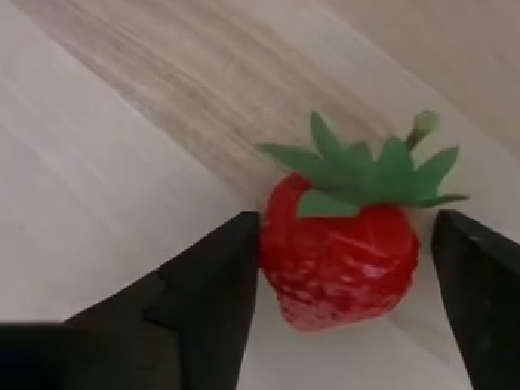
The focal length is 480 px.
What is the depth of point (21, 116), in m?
0.106
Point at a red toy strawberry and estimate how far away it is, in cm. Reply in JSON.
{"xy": [340, 242], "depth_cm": 8.5}
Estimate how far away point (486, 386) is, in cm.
8.1
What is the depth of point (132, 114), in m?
0.104
